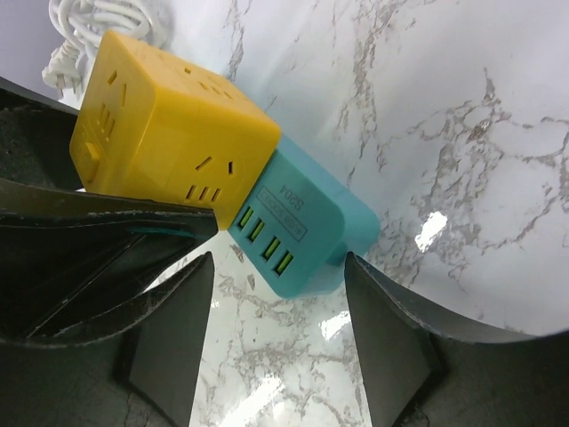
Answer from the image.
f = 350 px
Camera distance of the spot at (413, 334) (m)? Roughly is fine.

0.07 meters

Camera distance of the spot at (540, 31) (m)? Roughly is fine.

0.12 meters

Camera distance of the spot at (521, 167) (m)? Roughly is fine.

0.12 meters

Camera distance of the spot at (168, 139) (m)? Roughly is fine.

0.12 meters

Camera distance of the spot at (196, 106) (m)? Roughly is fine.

0.12 meters

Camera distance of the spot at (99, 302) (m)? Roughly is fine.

0.13 meters

